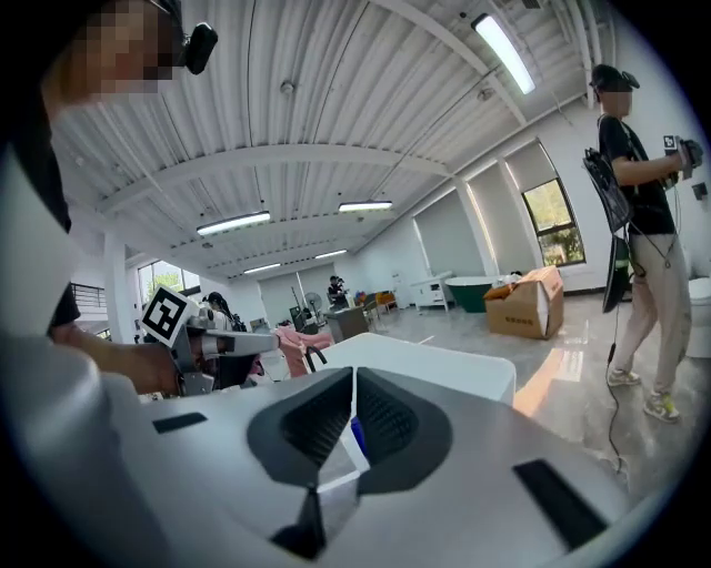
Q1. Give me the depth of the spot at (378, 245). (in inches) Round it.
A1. The range from the camera to the spot at (378, 245) is 228 inches.

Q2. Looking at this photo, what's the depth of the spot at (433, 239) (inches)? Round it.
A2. The spot at (433, 239) lies at roughly 159 inches from the camera.

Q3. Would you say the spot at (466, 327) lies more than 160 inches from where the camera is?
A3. No

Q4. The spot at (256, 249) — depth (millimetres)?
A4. Along the camera's viewing axis, the spot at (256, 249) is 4204 millimetres out.

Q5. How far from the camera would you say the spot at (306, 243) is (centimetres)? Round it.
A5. The camera sees the spot at (306, 243) at a depth of 508 centimetres.

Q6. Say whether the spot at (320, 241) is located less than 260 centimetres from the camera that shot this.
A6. No

